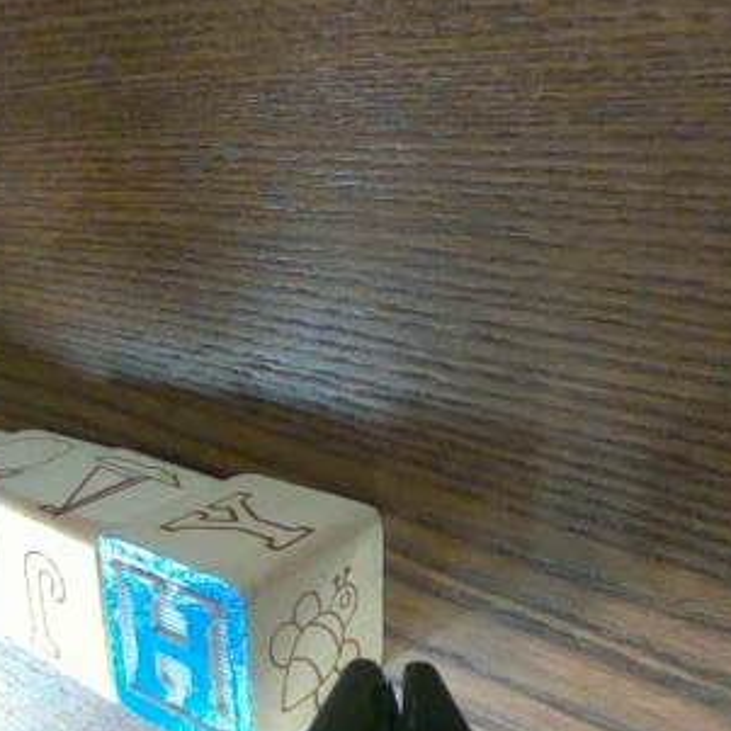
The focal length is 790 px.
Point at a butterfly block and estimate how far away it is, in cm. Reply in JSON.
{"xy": [244, 571], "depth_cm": 10.5}
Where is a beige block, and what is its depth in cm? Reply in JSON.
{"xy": [105, 486], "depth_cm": 13.6}
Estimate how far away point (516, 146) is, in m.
0.10
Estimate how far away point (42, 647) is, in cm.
13.4
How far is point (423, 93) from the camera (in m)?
0.10
